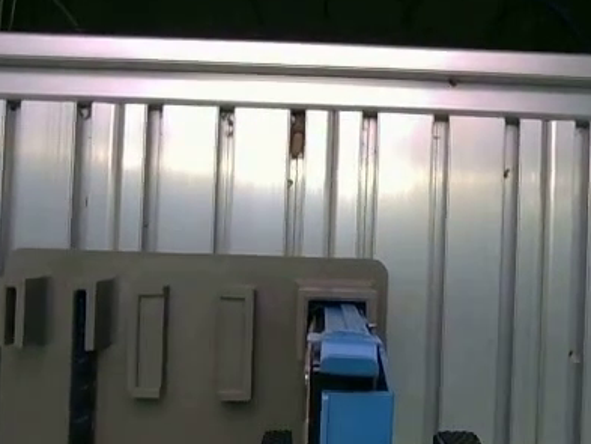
What's the z-distance of the holder plate at pixel (179, 309) from the camera (cm)?
Answer: approx. 32.3 cm
how much farther is the spot at (423, 17) compared to the spot at (466, 309)
(in cm)
Answer: approx. 82.6 cm
Tell me the distance between the camera and the spot at (48, 172). (in cm)
Answer: approx. 33.8 cm
Estimate how far from the lens the spot at (169, 157) is. (in cm)
Answer: approx. 33.6 cm
Is distance camera to the spot at (409, 18) smaller than 170 cm? Write 1 for yes and 0 for no.
Answer: 1
What is the depth value of the spot at (75, 398) (cm)?
Answer: approx. 30.4 cm
